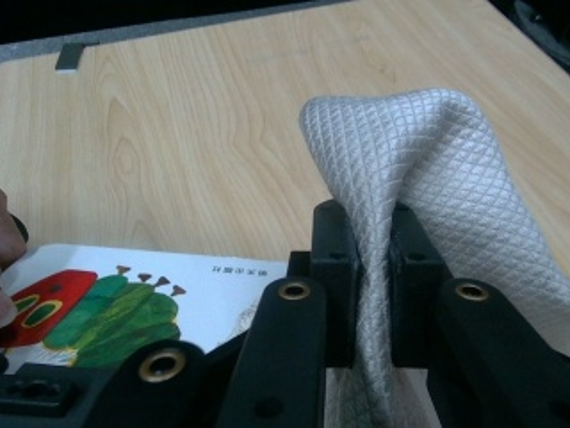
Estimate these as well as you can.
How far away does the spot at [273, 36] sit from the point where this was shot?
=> 17.7 inches.
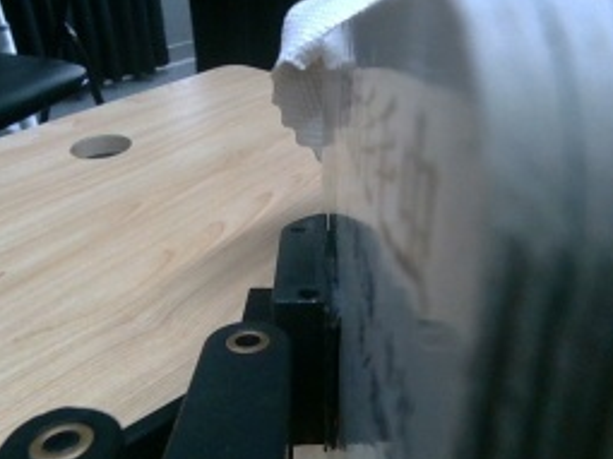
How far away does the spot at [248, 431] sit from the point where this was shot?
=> 2.5 inches.
